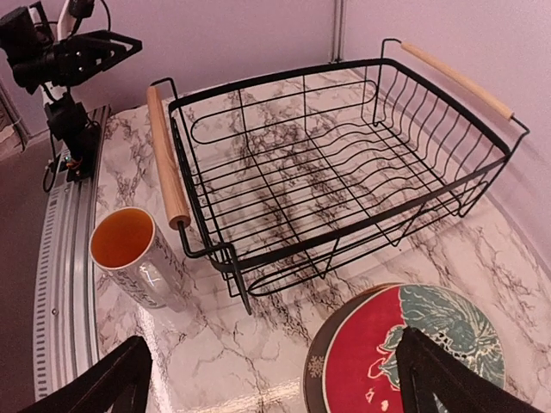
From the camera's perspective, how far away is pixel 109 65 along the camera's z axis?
1.040 feet

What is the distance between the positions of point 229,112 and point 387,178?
38.2cm

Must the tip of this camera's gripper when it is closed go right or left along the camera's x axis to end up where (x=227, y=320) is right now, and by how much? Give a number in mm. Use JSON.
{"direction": "left", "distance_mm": 55}

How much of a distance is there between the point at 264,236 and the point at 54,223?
1.362 ft

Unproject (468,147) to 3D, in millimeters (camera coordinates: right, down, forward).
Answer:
(412, -117, 509)

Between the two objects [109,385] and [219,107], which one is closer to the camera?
[109,385]

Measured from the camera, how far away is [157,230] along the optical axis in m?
0.320

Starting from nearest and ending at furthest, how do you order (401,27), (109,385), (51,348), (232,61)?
(109,385) → (51,348) → (401,27) → (232,61)

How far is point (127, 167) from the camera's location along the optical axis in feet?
1.845

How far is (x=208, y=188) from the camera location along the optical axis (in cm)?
51.1

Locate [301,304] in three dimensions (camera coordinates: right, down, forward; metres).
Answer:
(0.043, 0.130, 0.371)

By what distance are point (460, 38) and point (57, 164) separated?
0.931m

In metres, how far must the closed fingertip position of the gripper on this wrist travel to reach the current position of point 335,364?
0.218

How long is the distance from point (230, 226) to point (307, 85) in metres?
0.469

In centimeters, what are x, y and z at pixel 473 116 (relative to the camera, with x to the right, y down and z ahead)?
(31.7, -13.6, 37.2)

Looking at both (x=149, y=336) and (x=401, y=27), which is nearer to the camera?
(x=149, y=336)

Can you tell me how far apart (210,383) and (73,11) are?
516 mm

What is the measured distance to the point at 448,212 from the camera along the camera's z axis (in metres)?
0.447

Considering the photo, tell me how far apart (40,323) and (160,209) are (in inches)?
11.30

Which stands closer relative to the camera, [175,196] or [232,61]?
[175,196]

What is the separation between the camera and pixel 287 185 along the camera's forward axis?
50.6cm

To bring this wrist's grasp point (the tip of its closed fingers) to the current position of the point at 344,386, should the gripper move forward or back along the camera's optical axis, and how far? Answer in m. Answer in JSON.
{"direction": "forward", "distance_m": 0.162}

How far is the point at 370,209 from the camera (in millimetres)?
462

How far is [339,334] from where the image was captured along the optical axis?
0.287 meters

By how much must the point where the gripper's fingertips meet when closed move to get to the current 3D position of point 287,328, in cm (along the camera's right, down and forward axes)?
(2.2, 10.4, 25.7)

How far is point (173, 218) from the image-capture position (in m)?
0.215

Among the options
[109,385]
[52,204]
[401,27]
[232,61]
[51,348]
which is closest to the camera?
[109,385]
